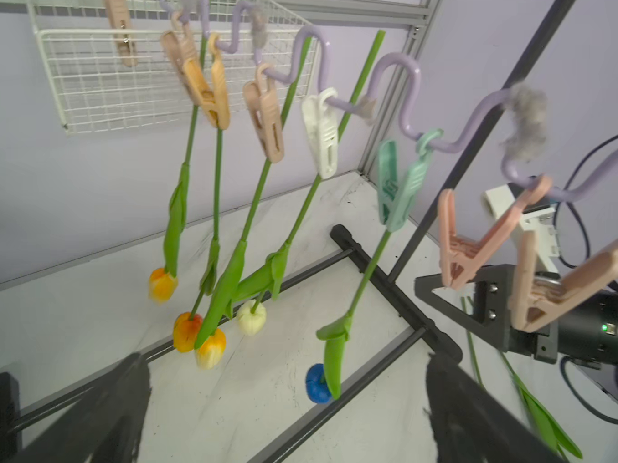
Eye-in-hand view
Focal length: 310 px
1. How far must I translate sideways so my jaws align with the pink clothespin near (x=466, y=255)? Use metres. Round it.
0.12 right
2. distance from camera to the pink clothespin near (x=466, y=255)? Use metres. Round it. Number only.
0.21
